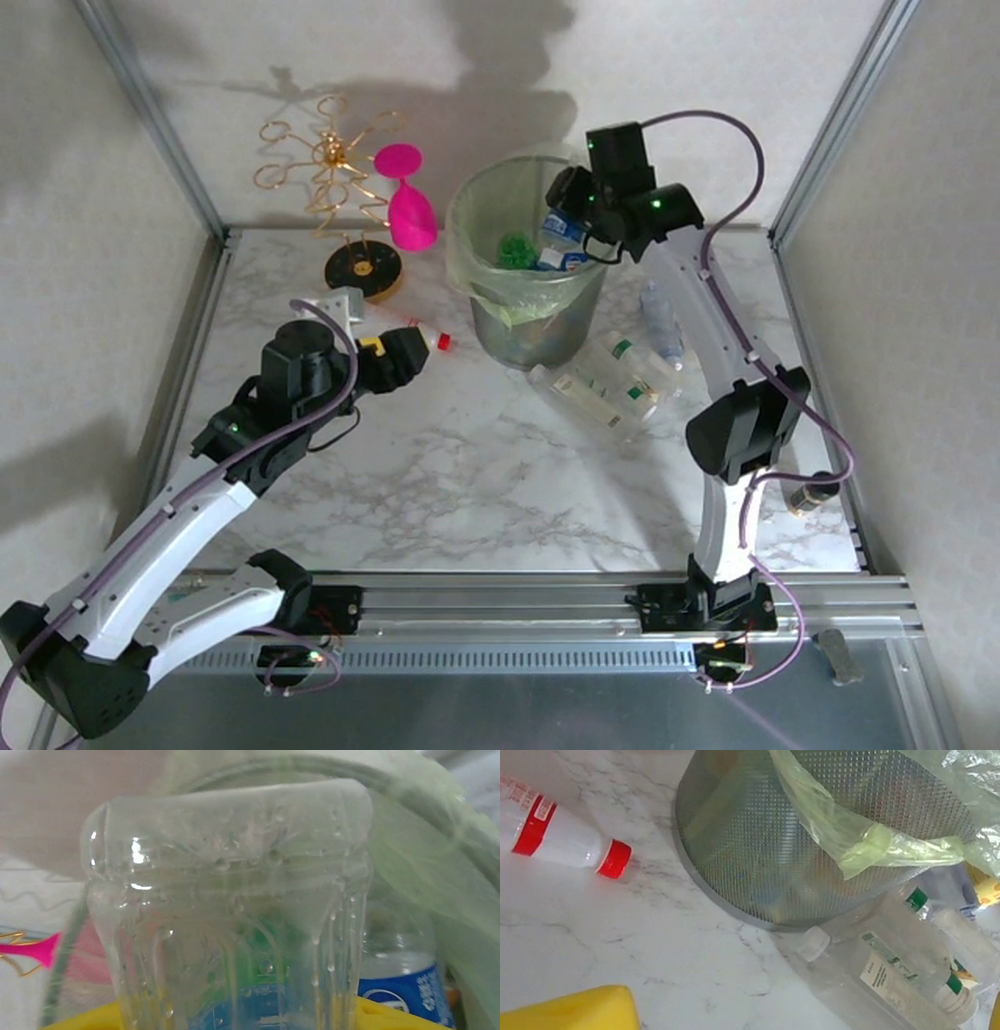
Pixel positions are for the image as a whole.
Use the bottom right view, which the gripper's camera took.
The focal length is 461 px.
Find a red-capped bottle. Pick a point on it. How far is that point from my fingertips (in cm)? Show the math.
Where the fingertips would meet: pixel (814, 1011), depth ≈ 9.5 cm
Red-capped bottle: pixel (518, 818), depth ≈ 31.1 cm
Ahead = object depth - fingertip depth = 31.1 - 9.5 = 21.6 cm
Right of the fingertips ≈ -20.0 cm
Down from the fingertips ≈ -6.4 cm
Distance = sqrt(ahead^2 + right^2 + down^2) = sqrt(21.6^2 + (-20.0)^2 + (-6.4)^2) = 30.1 cm
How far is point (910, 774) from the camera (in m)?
0.24
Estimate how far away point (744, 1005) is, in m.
0.39
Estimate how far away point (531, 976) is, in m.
0.31
